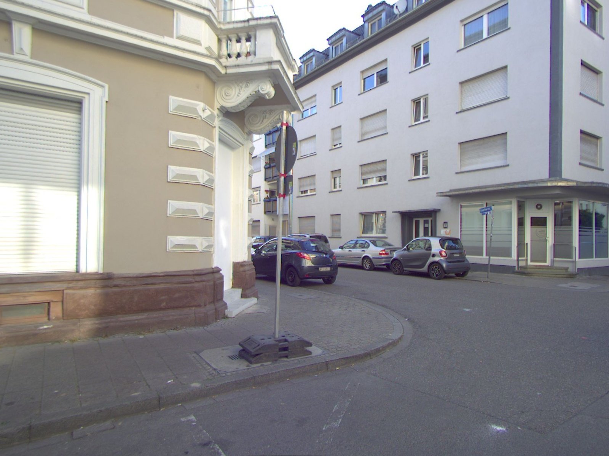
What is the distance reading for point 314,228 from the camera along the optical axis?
85.7 feet

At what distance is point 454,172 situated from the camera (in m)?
17.7

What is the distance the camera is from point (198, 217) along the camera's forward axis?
20.6ft

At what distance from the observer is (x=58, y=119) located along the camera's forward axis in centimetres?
529

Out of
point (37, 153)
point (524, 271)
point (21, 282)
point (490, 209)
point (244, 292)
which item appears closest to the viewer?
point (21, 282)

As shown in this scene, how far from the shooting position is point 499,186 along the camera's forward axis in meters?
15.7

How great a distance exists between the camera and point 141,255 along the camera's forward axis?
566 cm

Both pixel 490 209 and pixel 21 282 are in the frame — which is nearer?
pixel 21 282

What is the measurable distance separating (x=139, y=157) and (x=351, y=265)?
13425 mm

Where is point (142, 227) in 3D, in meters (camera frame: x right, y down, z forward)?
(-2.50, -0.01, 5.68)

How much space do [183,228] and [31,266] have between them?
2.14 metres

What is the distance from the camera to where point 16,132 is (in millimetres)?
4984

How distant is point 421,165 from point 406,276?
10072mm

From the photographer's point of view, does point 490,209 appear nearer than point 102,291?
No

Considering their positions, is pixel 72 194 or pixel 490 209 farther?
pixel 490 209

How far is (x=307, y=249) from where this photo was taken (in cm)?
1129

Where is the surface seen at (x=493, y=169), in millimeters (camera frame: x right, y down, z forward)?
(8013, -2381, 16246)

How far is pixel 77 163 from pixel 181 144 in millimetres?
1531

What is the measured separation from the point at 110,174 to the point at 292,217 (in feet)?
75.8

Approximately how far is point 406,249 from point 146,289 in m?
11.4

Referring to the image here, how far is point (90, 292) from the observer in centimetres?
517

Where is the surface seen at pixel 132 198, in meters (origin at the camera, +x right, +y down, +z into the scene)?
(-2.61, -0.42, 5.58)

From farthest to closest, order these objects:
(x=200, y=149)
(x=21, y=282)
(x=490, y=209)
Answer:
(x=490, y=209) → (x=200, y=149) → (x=21, y=282)
